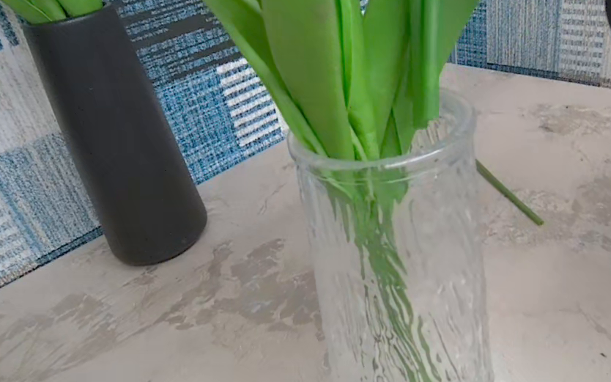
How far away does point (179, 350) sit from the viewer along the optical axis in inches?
15.66

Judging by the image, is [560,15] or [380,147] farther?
[560,15]

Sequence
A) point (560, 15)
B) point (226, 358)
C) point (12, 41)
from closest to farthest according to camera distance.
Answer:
point (226, 358) → point (12, 41) → point (560, 15)

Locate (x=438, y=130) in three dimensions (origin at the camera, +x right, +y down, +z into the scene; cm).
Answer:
(5.2, -2.2, 18.7)

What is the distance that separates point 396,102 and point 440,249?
51 mm

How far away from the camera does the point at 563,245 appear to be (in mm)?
394

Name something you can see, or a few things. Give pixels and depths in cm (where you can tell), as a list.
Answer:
- black vase (116, 145): 45.3 cm
- clear ribbed glass vase (401, 333)

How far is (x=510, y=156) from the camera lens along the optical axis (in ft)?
1.76

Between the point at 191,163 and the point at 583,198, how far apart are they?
47.7cm

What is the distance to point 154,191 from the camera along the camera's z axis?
479 millimetres

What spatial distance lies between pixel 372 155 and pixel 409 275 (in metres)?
0.04

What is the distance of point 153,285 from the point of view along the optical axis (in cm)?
47.9

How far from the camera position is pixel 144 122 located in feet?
1.52

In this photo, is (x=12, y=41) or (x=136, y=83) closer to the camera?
(x=136, y=83)

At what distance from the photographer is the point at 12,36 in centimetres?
53.5

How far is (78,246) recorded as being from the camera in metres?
0.57

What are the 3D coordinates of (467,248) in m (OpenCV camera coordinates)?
(0.059, 0.019, 0.173)

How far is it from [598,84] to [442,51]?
2.169 feet
